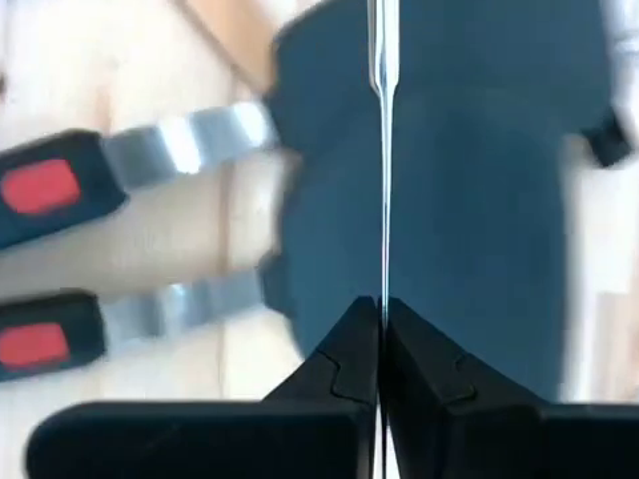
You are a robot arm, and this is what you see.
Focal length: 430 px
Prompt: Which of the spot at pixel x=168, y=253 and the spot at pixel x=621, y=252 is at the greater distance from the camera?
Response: the spot at pixel x=621, y=252

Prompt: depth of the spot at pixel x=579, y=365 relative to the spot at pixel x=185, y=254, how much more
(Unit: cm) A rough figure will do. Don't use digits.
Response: six centimetres

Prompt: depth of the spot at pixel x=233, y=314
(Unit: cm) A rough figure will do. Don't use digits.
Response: seventeen centimetres

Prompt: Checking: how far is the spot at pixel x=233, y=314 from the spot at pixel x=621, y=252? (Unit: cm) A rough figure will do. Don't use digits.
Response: twenty-one centimetres

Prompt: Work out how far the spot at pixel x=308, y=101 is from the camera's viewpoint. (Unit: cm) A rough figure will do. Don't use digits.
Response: fifteen centimetres

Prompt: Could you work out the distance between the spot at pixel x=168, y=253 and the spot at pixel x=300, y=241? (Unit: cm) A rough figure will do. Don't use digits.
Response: five centimetres

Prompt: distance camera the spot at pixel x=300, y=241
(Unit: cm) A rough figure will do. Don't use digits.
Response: sixteen centimetres

